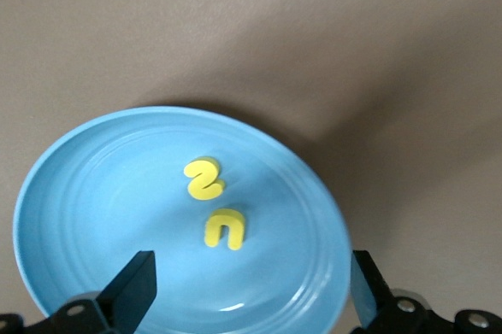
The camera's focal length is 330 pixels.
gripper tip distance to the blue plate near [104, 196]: 4 inches
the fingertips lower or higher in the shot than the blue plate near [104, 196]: lower
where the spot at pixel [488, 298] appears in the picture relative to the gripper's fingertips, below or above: below
